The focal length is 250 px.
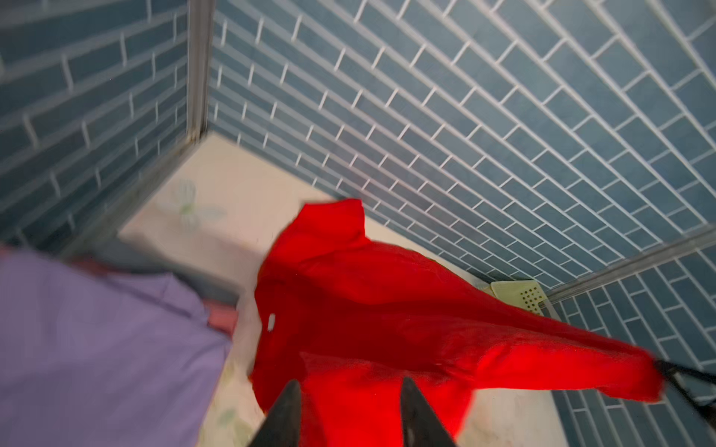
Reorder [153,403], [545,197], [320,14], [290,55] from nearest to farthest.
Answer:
[153,403] < [320,14] < [290,55] < [545,197]

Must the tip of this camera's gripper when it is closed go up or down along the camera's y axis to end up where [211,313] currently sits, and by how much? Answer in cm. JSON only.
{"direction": "down", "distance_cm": 6.0}

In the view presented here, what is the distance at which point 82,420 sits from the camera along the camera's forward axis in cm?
26.3

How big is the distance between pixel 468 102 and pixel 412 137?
124 millimetres

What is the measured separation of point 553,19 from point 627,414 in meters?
0.864

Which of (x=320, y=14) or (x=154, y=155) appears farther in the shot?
(x=154, y=155)

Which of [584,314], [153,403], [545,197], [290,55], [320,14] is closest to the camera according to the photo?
[153,403]

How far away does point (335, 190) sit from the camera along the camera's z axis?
0.704m

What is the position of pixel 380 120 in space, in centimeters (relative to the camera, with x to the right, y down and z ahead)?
(6.0, -22.5, 54.2)

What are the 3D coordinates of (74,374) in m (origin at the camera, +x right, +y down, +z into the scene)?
(-0.305, 0.147, 0.273)

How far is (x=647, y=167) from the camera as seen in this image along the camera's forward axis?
0.551 meters

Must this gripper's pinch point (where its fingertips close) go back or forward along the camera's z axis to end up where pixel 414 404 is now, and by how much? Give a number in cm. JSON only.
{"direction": "back", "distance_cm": 1.9}

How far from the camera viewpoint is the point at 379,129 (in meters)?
0.558

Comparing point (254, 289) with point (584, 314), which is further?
point (584, 314)

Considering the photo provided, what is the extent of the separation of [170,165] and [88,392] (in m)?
0.387

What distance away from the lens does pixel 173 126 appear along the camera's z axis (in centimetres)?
54.0

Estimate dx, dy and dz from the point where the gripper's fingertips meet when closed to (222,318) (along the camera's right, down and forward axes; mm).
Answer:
(-190, 68, 268)

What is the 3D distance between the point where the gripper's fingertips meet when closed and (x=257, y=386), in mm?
350

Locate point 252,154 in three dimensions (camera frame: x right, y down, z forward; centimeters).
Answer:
(-25.7, -18.4, 64.0)

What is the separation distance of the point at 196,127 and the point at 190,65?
127 mm

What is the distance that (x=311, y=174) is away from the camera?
671mm

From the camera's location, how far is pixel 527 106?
0.490 metres

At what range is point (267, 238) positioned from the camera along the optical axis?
0.534m

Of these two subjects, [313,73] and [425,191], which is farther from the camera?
[425,191]

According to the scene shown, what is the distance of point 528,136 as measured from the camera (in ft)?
1.750

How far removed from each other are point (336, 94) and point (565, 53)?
1.314ft

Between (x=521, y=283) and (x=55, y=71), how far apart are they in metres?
1.168
